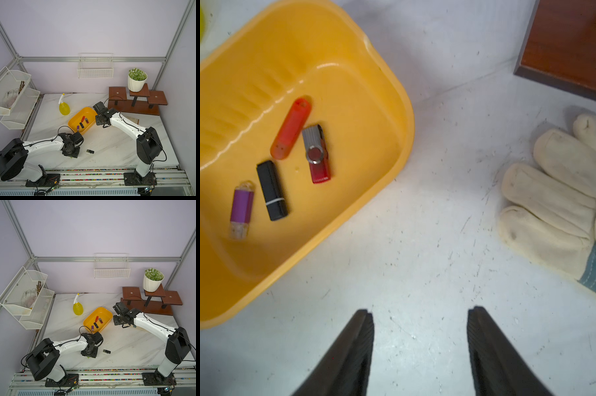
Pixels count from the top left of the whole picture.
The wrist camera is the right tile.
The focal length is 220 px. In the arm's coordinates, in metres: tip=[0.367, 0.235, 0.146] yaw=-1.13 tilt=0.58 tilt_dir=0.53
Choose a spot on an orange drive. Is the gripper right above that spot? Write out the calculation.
Orange drive: pixel (291, 129)
Spot straight below the gripper: (427, 263)
Gap right in the picture ≈ -0.138 m
Gap up in the picture ≈ 0.125 m
Picture right, in the arm's axes = (cos(yaw), sin(yaw)) = (cos(-1.13), sin(-1.13)) = (0.427, -0.904)
Picture up, in the arm's axes = (-sin(yaw), cos(yaw)) = (0.904, 0.427)
Move = gap right × picture right + gap up × picture up = -0.138 × (0.427, -0.904) + 0.125 × (0.904, 0.427) = (0.054, 0.178) m
New position = tip + move = (0.367, 0.235) + (0.054, 0.178) = (0.421, 0.413) m
Length of the move = √(0.054² + 0.178²) = 0.186 m
Lined up (within 0.02 m)? 0.186 ≥ 0.02, so no
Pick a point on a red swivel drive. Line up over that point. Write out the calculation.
Red swivel drive: pixel (316, 154)
Spot straight below the gripper: (427, 263)
Gap right in the picture ≈ -0.108 m
Gap up in the picture ≈ 0.100 m
Picture right, in the arm's axes = (cos(yaw), sin(yaw)) = (cos(-1.13), sin(-1.13)) = (0.427, -0.904)
Picture up, in the arm's axes = (-sin(yaw), cos(yaw)) = (0.904, 0.427)
Move = gap right × picture right + gap up × picture up = -0.108 × (0.427, -0.904) + 0.100 × (0.904, 0.427) = (0.044, 0.140) m
New position = tip + move = (0.367, 0.235) + (0.044, 0.140) = (0.411, 0.375) m
Length of the move = √(0.044² + 0.140²) = 0.147 m
Lined up to begin with (within 0.02 m)? 0.147 ≥ 0.02, so no
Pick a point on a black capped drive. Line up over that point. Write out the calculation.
Black capped drive: pixel (272, 190)
Spot straight below the gripper: (427, 263)
Gap right in the picture ≈ -0.154 m
Gap up in the picture ≈ 0.067 m
Picture right, in the arm's axes = (cos(yaw), sin(yaw)) = (cos(-1.13), sin(-1.13)) = (0.427, -0.904)
Picture up, in the arm's axes = (-sin(yaw), cos(yaw)) = (0.904, 0.427)
Move = gap right × picture right + gap up × picture up = -0.154 × (0.427, -0.904) + 0.067 × (0.904, 0.427) = (-0.005, 0.168) m
New position = tip + move = (0.367, 0.235) + (-0.005, 0.168) = (0.362, 0.403) m
Length of the move = √((-0.005)² + 0.168²) = 0.168 m
Lined up to begin with (within 0.02 m)? 0.168 ≥ 0.02, so no
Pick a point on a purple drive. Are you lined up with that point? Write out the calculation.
Purple drive: pixel (241, 208)
Spot straight below the gripper: (427, 263)
Gap right in the picture ≈ -0.187 m
Gap up in the picture ≈ 0.049 m
Picture right, in the arm's axes = (cos(yaw), sin(yaw)) = (cos(-1.13), sin(-1.13)) = (0.427, -0.904)
Picture up, in the arm's axes = (-sin(yaw), cos(yaw)) = (0.904, 0.427)
Move = gap right × picture right + gap up × picture up = -0.187 × (0.427, -0.904) + 0.049 × (0.904, 0.427) = (-0.036, 0.190) m
New position = tip + move = (0.367, 0.235) + (-0.036, 0.190) = (0.331, 0.425) m
Length of the move = √((-0.036)² + 0.190²) = 0.193 m
Lined up (within 0.02 m)? 0.193 ≥ 0.02, so no
